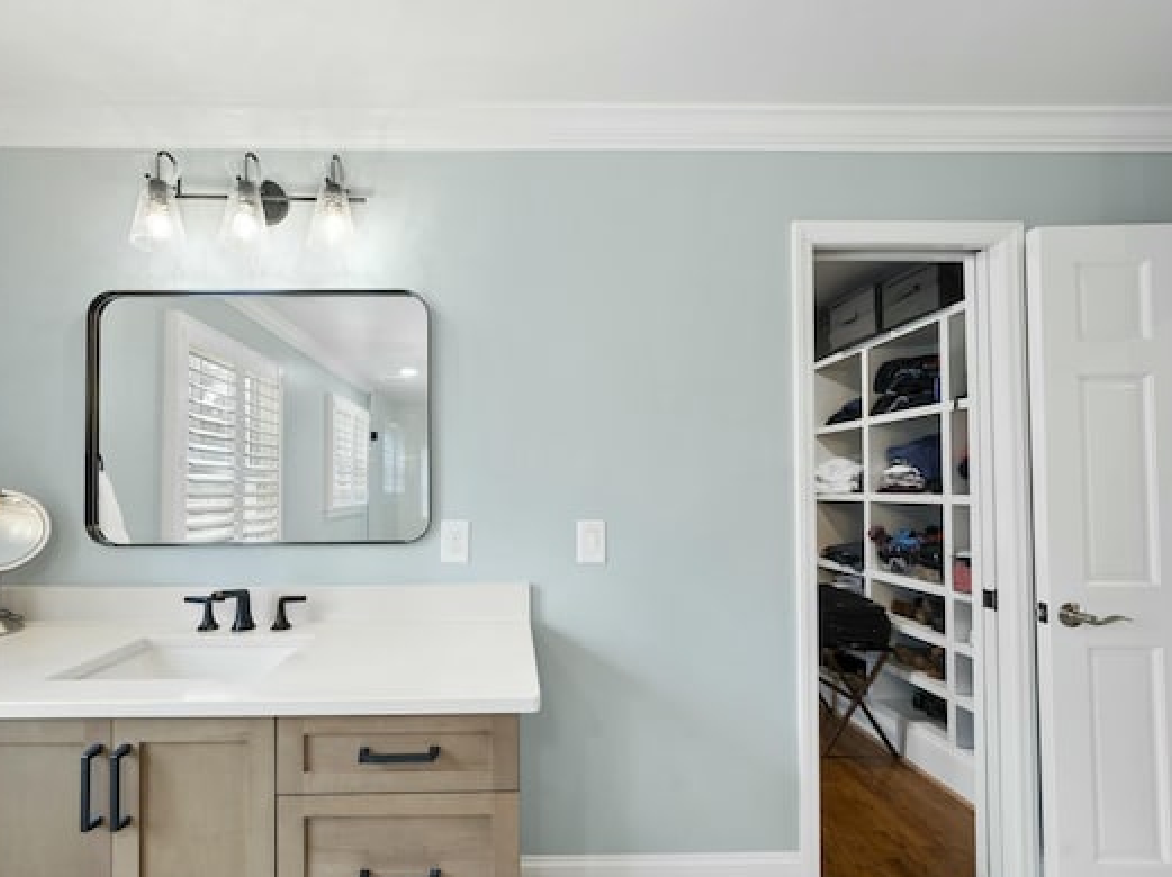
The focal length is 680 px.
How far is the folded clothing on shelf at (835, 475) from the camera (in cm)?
359.6
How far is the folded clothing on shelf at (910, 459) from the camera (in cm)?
299.4
